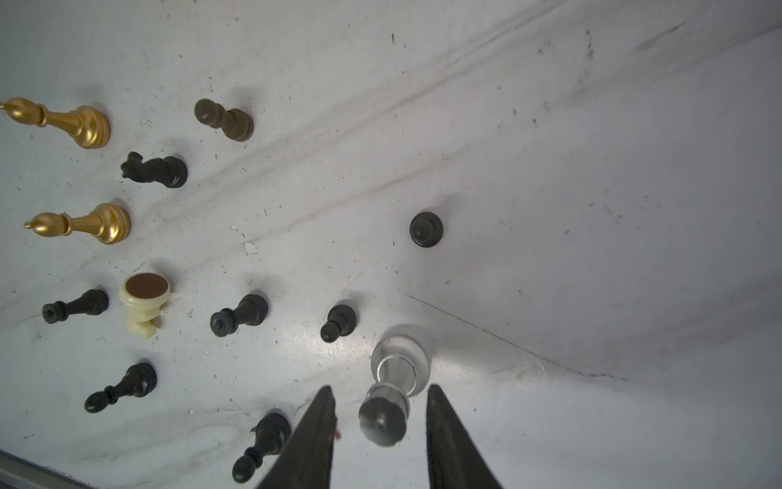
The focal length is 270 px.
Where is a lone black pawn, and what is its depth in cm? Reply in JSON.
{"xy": [425, 227], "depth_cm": 12.7}
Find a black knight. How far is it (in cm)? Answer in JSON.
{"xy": [154, 169], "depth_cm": 15.2}
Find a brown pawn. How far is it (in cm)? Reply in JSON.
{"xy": [224, 119], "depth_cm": 13.8}
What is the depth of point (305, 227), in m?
0.151
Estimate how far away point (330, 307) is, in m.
0.150
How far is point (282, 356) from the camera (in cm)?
16.1
